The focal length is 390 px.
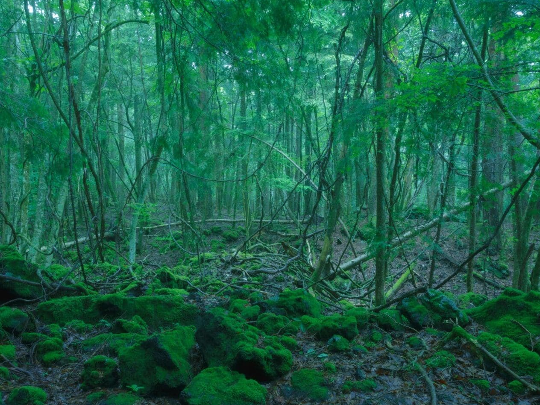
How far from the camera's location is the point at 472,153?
7.68 meters

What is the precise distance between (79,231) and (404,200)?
1376 centimetres

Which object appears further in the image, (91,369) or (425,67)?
(425,67)

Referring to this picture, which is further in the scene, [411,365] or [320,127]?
[320,127]

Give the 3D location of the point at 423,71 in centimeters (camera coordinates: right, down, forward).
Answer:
(207, -176, 533)

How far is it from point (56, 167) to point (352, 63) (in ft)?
15.9

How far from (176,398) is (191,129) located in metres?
3.77

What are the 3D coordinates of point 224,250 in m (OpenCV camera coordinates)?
(-1.63, 1.72, 14.03)

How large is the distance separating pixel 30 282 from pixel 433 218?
763 centimetres

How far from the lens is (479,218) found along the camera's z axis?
17.3 m

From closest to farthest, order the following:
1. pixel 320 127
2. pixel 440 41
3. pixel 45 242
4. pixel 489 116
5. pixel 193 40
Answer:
pixel 193 40, pixel 489 116, pixel 440 41, pixel 45 242, pixel 320 127

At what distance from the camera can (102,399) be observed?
12.4 ft

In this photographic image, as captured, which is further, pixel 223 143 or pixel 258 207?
pixel 258 207

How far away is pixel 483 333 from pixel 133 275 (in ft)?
20.2

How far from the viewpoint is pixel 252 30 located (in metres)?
4.37

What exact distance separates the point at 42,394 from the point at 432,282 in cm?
715

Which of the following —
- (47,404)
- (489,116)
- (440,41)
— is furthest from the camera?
(440,41)

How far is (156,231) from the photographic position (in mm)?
17556

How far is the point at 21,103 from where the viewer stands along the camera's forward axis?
4.59 metres

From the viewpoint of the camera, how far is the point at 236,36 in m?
4.35

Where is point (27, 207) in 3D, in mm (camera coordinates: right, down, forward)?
(-7220, 159, 11494)

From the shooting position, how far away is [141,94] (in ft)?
60.6

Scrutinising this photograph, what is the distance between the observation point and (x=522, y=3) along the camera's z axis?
5.74m
